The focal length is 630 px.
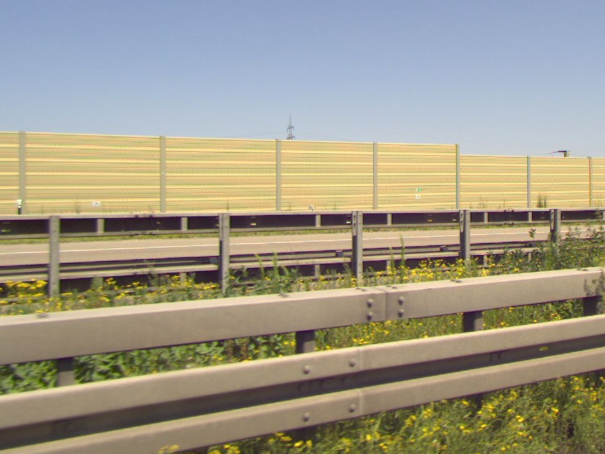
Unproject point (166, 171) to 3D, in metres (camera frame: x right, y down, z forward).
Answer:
(-5.54, -2.26, 26.98)

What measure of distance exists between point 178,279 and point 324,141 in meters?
24.8

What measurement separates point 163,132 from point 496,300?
24690 millimetres

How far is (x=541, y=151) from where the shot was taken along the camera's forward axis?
114ft

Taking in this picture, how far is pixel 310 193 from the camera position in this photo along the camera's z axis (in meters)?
29.5

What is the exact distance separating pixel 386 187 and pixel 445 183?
12.0 ft

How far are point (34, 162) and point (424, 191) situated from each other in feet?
57.7

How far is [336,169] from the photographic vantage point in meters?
29.9

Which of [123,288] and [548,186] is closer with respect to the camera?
[123,288]

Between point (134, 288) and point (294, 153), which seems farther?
point (294, 153)

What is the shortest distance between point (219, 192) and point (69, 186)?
5.82 m

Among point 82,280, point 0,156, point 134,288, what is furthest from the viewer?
point 0,156

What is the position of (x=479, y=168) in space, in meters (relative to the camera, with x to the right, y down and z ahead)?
(9.71, -3.03, 33.14)

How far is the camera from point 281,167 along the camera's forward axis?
1136 inches

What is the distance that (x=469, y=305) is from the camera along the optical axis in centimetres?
347

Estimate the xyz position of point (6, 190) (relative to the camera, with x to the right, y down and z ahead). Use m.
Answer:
(-10.78, -1.39, 24.94)

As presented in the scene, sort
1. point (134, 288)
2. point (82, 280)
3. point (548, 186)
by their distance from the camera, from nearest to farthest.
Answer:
point (134, 288), point (82, 280), point (548, 186)

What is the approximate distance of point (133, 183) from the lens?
87.0 feet

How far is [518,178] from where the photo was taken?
34.2 m

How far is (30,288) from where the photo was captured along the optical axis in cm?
449

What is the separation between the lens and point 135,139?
1039 inches

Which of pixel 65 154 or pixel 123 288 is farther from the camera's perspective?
pixel 65 154

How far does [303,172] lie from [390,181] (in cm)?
482
